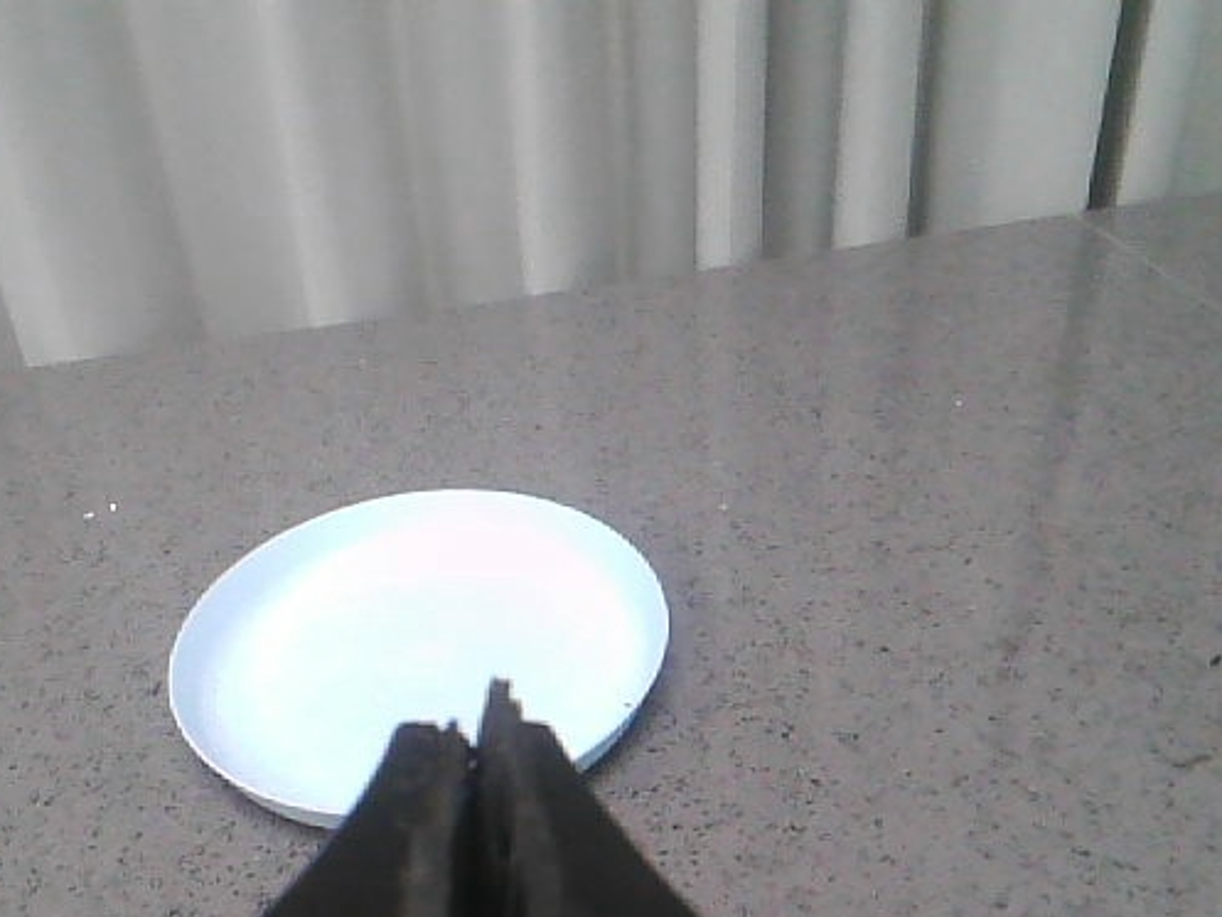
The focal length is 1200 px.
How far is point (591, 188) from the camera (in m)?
0.72
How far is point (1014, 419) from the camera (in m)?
0.55
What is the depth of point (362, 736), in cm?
43.1
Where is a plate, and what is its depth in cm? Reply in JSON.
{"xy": [370, 620], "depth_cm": 48.6}
